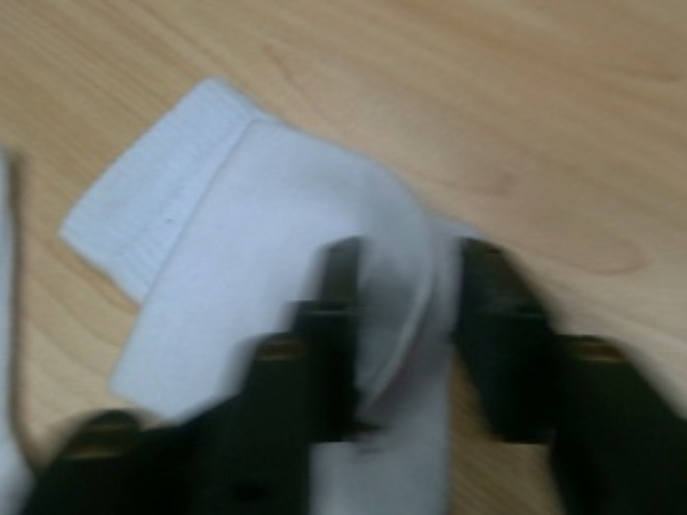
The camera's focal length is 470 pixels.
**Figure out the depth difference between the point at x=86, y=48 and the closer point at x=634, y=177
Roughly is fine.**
By about 4 centimeters.

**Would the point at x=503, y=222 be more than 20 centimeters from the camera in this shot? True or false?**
False.

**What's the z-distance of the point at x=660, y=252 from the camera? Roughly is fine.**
Its depth is about 13 centimeters.

